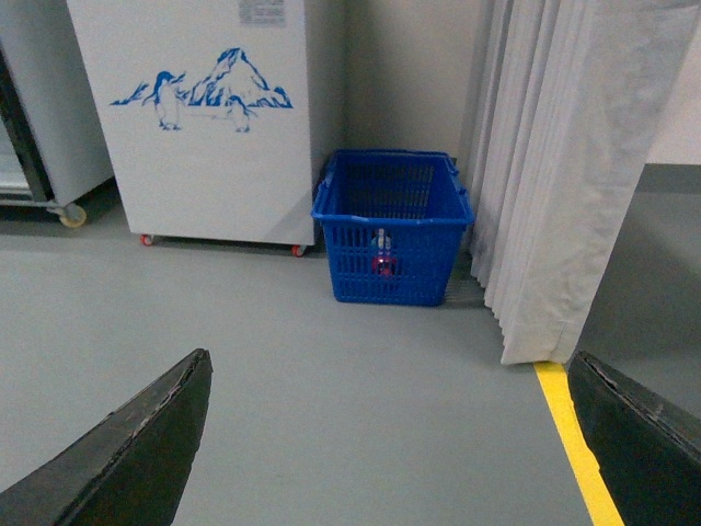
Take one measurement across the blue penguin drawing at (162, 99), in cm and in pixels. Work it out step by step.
Real span ≈ 12.3 cm
Endpoints: (161, 127), (164, 71)
Apparent span = sqrt((164 - 161)^2 + (127 - 71)^2) = 56 px
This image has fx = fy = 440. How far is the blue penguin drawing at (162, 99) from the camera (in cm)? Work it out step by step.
Distance from the camera = focal length * real span / apparent span = 440 * 12.3 / 56 = 96.6 cm
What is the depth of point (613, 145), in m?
0.61
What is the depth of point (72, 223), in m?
1.28
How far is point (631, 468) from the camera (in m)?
0.08
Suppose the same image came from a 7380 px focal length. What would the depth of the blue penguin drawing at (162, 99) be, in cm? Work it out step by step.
Distance from the camera = focal length * real span / apparent span = 7380 * 12.3 / 56 = 1621.0 cm
